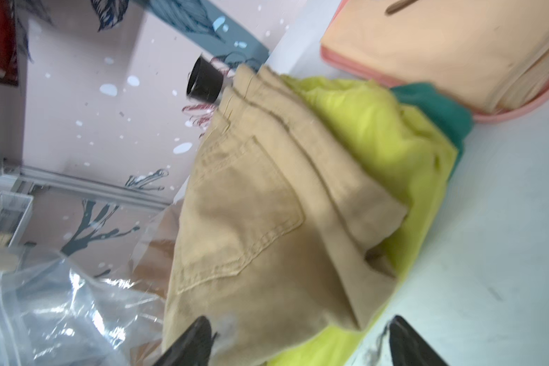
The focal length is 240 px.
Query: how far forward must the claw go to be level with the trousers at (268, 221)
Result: 8.2 cm
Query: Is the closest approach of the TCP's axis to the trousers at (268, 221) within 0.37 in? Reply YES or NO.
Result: NO
